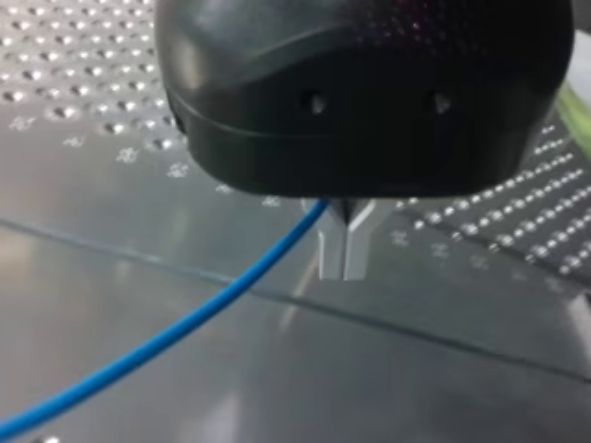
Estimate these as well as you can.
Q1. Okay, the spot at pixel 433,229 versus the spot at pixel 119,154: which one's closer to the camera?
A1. the spot at pixel 119,154

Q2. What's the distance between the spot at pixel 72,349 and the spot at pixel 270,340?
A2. 2.3 inches

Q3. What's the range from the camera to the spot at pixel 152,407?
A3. 5.8 inches

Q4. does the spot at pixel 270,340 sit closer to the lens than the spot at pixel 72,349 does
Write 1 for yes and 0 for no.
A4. 0

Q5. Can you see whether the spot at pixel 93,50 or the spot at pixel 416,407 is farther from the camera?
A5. the spot at pixel 93,50

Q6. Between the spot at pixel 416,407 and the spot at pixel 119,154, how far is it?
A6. 5.7 inches

